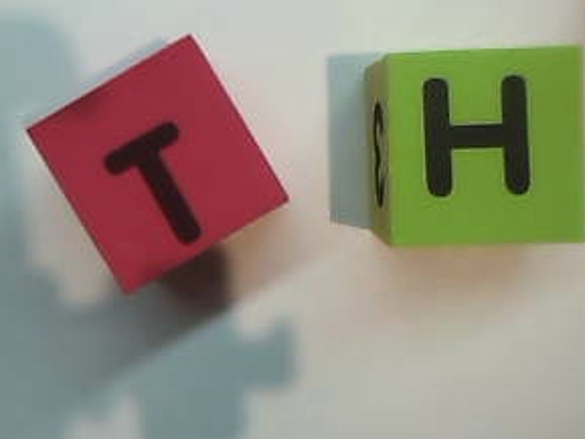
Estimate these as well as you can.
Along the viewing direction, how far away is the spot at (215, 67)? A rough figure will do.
~28 centimetres
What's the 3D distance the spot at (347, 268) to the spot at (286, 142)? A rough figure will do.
~4 centimetres
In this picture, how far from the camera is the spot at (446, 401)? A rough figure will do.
~29 centimetres
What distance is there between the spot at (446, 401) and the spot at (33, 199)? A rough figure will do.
~14 centimetres
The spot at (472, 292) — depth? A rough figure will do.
~29 centimetres
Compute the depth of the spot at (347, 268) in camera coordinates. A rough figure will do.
~29 centimetres
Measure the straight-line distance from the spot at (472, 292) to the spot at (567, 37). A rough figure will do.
~8 centimetres
